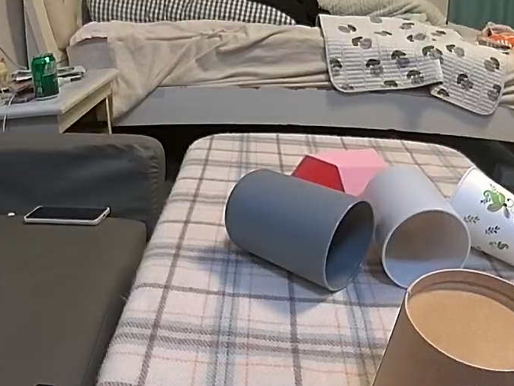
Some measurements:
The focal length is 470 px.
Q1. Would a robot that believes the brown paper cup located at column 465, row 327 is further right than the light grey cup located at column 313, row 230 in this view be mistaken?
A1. no

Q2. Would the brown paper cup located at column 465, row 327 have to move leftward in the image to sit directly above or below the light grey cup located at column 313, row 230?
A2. yes

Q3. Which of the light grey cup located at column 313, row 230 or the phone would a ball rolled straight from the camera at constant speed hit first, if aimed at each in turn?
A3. the light grey cup

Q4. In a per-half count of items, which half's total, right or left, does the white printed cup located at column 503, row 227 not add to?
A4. left

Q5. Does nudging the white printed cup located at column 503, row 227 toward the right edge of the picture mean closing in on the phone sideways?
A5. no

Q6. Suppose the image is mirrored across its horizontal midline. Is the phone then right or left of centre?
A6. left

